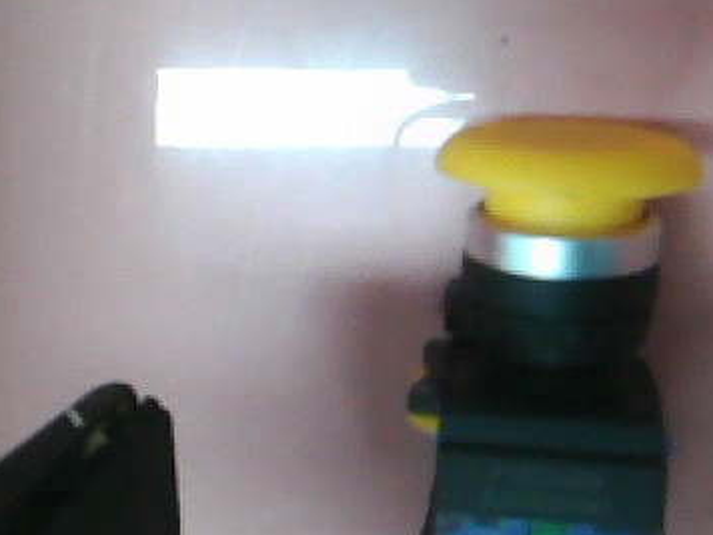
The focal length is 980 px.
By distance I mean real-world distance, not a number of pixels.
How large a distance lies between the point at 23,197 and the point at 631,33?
0.109 metres

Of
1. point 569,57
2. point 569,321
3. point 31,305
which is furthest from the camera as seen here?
point 31,305

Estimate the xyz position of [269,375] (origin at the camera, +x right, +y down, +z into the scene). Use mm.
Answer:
(-15, 19, 180)

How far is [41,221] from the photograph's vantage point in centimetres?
18.0

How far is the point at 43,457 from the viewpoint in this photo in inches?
3.94

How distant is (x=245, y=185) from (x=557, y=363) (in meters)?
0.065

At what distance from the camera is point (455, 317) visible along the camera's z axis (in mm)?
146

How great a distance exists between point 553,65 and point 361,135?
3.5 centimetres

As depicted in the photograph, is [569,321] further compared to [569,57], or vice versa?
[569,57]

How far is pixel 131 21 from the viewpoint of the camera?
0.170 metres

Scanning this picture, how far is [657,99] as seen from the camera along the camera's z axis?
160 mm

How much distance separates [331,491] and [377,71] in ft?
0.247

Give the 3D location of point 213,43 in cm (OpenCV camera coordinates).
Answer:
(-2.4, -3.8, 16.9)

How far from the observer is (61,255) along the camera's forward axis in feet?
0.593

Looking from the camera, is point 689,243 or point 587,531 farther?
point 689,243

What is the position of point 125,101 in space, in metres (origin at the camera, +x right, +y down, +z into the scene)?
(-0.040, -0.029, 0.173)

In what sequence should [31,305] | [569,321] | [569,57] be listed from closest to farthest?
[569,321], [569,57], [31,305]

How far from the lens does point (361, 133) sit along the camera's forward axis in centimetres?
16.8

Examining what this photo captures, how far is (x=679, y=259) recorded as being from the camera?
6.47 inches

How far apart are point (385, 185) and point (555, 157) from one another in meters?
0.045

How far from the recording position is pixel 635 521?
13.7 centimetres

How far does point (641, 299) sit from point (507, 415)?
0.082ft

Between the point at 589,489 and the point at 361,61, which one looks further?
the point at 361,61
